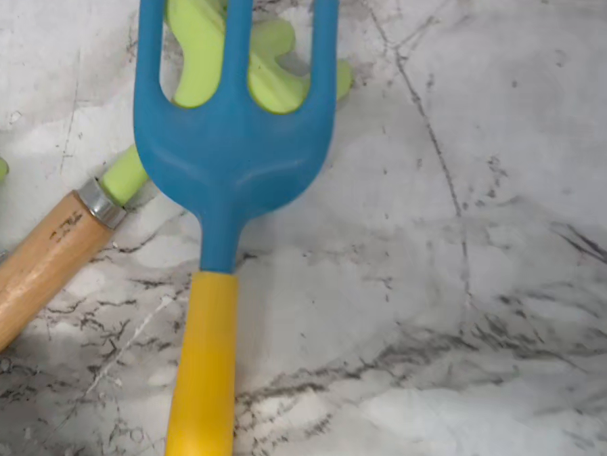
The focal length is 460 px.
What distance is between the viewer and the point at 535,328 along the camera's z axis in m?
0.182

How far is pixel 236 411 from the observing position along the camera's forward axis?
6.67 inches

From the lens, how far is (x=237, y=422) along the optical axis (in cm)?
16.9

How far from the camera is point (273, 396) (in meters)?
0.171

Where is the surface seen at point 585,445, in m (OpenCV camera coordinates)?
(0.091, 0.069, 0.175)

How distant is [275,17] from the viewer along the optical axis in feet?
0.661

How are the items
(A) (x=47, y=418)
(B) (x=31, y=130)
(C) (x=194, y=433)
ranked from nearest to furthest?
1. (C) (x=194, y=433)
2. (A) (x=47, y=418)
3. (B) (x=31, y=130)

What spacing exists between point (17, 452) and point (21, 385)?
0.084ft

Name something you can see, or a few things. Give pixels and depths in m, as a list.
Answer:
- yellow handle (195, 405): 0.146 m

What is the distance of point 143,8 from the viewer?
166 mm

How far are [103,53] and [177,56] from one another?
3.4cm

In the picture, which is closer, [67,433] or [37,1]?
[67,433]

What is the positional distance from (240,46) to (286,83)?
2.0 centimetres

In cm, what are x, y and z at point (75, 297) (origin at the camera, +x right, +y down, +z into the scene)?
(-9.6, 2.7, 17.4)

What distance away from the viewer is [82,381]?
6.60 inches

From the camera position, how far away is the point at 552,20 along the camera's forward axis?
0.205m

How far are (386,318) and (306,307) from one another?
29 mm

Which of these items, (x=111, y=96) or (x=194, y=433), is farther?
(x=111, y=96)
